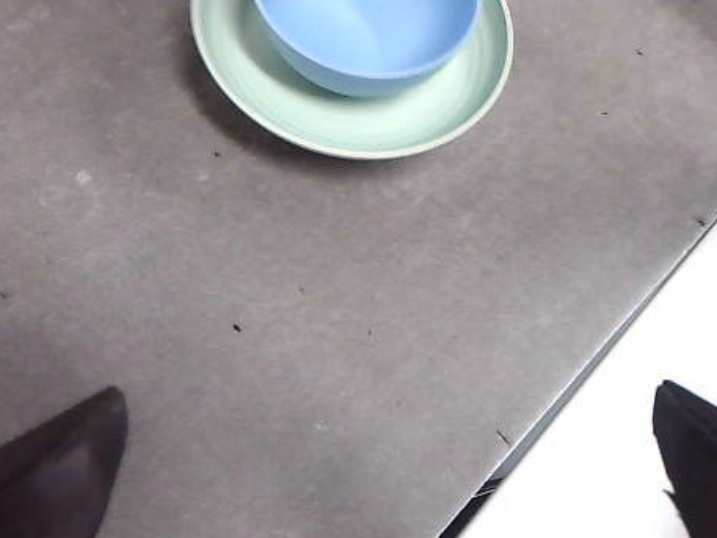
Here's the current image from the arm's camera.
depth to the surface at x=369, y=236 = 44 cm
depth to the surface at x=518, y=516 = 37 cm
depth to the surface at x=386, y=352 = 40 cm
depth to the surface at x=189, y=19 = 51 cm
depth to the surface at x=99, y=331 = 39 cm
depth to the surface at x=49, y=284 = 40 cm
